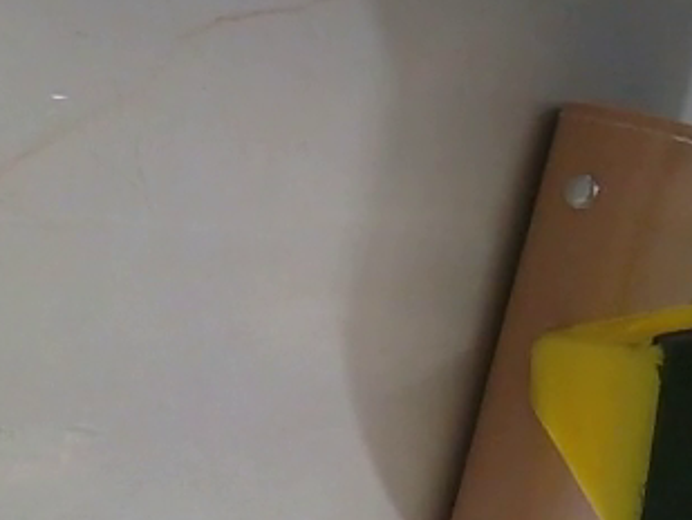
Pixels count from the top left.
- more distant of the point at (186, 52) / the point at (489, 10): the point at (489, 10)
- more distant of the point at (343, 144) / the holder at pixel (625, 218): the holder at pixel (625, 218)
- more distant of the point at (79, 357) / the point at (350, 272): the point at (350, 272)
